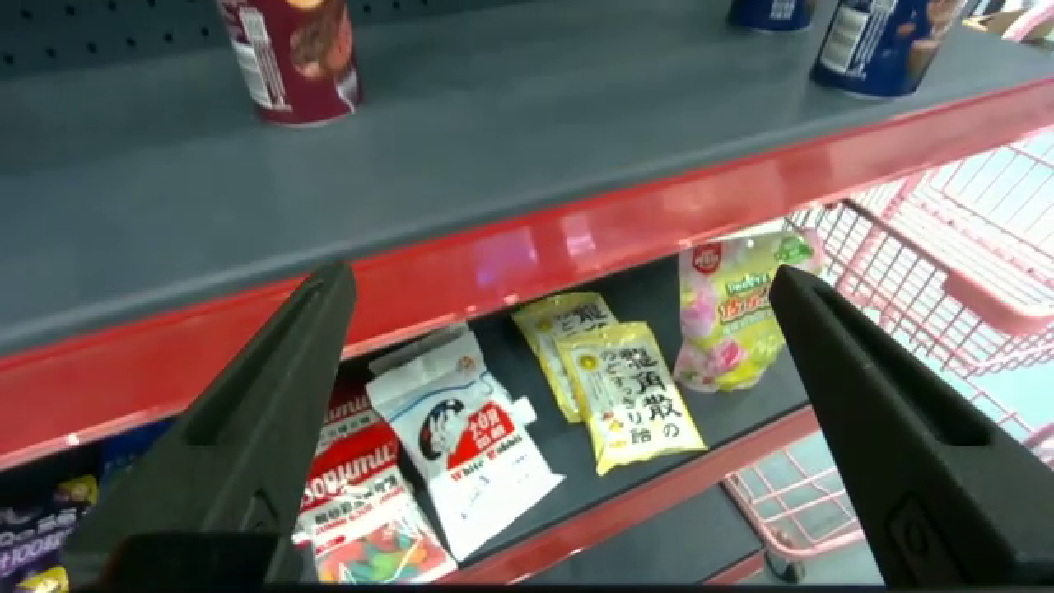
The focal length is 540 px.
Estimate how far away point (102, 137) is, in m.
0.319
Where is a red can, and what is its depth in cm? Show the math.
Location: (290, 33)
Opposite edges: (239, 62), (354, 62)
Size in pixels = 354 - 239 = 115 px
True size ≈ 6.3 cm
Distance from the camera = focal length · true size / size in pixels = 540 · 6.3 / 115 = 29.6 cm
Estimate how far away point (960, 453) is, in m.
0.078
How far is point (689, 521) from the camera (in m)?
0.969
